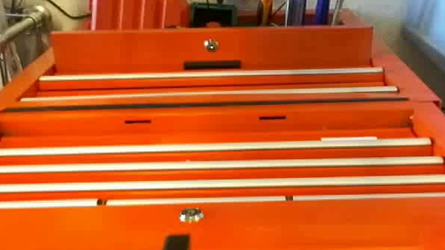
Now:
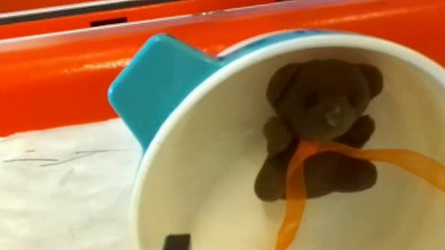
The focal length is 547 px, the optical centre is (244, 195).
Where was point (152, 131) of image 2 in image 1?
out of view
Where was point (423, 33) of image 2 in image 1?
out of view
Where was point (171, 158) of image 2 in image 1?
out of view
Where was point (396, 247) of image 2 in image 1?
out of view
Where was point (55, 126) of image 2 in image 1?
out of view
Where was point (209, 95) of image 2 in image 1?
out of view
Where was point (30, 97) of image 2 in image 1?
out of view
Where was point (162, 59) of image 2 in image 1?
out of view
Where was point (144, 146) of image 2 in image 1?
out of view
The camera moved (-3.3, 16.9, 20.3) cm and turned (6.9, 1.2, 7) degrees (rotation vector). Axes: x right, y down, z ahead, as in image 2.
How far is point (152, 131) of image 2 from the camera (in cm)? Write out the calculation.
Match in image 1: out of view, so can't triangulate
Depth by eye: about 17.0 cm
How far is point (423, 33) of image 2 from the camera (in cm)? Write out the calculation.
Match in image 1: out of view, so can't triangulate
Depth by eye: about 22.0 cm
